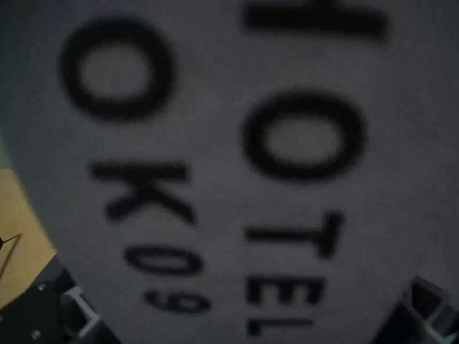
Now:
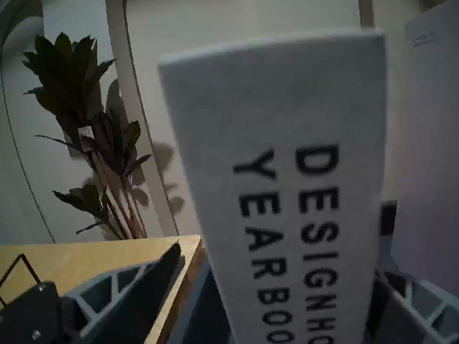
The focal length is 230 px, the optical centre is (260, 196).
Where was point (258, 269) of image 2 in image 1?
moved
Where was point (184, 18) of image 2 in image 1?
out of view
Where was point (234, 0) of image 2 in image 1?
out of view
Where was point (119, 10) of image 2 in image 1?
out of view
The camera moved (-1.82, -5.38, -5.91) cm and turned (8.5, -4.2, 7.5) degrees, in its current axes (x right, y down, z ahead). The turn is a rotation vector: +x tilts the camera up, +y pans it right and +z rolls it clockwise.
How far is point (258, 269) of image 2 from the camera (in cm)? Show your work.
Match in image 1: it moved, so can't triangulate
Depth ≈ 5.9 cm
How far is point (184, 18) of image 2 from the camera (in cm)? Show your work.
Match in image 1: out of view, so can't triangulate
Depth ≈ 117.1 cm
